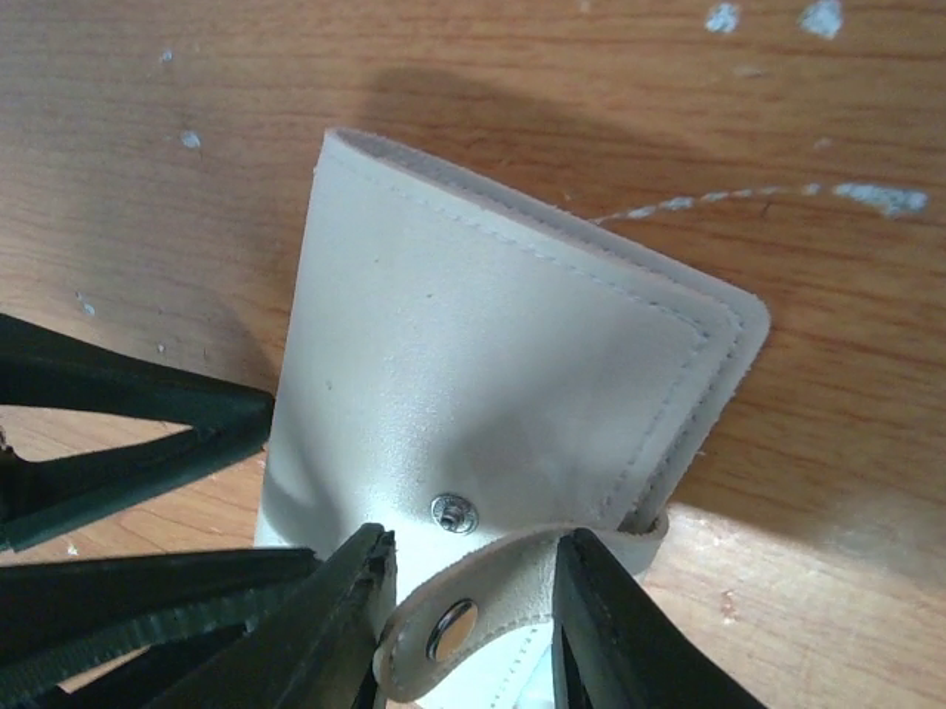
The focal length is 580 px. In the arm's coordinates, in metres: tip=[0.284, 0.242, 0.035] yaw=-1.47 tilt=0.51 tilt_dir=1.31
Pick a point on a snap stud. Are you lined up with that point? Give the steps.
Snap stud: at (454, 511)
Where the gripper would land: (481, 548)
Error right in the picture ≈ -0.008 m
Error up in the picture ≈ 0.003 m
Picture right, in the arm's axes = (cos(yaw), sin(yaw)) = (cos(-1.47), sin(-1.47)) = (0.101, -0.995)
Picture up, in the arm's axes = (-sin(yaw), cos(yaw)) = (0.995, 0.101)
Move = error right · picture right + error up · picture up = -0.008 · (0.101, -0.995) + 0.003 · (0.995, 0.101) = (0.002, 0.008) m
New position = tip + move = (0.284, 0.242) + (0.002, 0.008) = (0.286, 0.250) m
Length of the move = √(0.002² + 0.008²) = 0.008 m
Lined up (within 0.02 m)? 0.008 < 0.02, so yes
